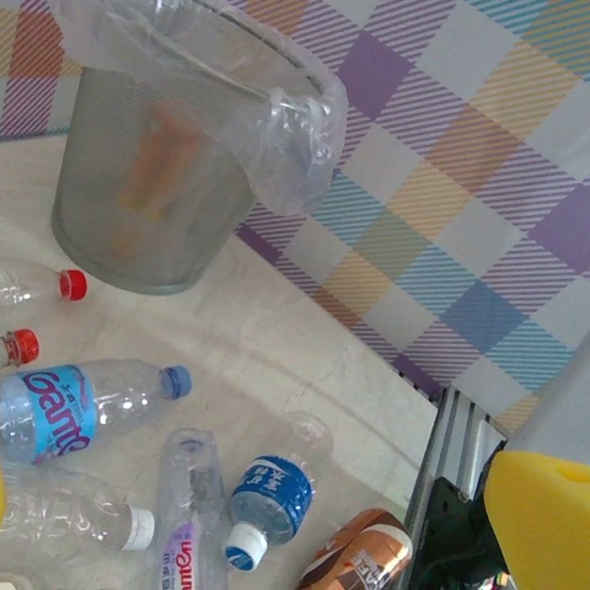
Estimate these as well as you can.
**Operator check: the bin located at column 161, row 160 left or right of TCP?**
Confirmed: left.

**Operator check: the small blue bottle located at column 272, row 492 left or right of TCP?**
Confirmed: right.

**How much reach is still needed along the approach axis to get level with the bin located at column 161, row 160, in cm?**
Something like 40.7 centimetres.

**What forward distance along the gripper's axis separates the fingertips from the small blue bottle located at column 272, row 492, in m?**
0.221 metres along the approach axis.

